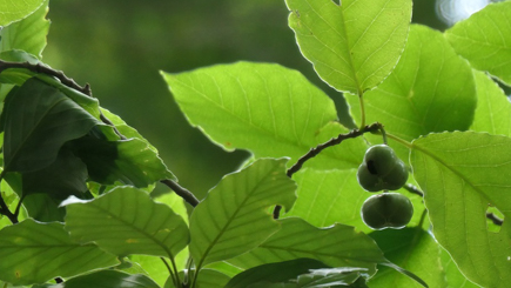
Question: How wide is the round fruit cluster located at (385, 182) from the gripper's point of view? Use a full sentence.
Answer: The estimated width of the round fruit cluster located at (385, 182) is 0.010 m.

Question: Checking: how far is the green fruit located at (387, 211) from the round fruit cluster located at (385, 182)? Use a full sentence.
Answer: The round fruit cluster located at (385, 182) lies at a distance from the green fruit located at (387, 211) of about 0.009 m.

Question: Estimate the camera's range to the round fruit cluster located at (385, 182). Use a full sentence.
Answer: The distance from the camera to the round fruit cluster located at (385, 182) is 0.263 m.

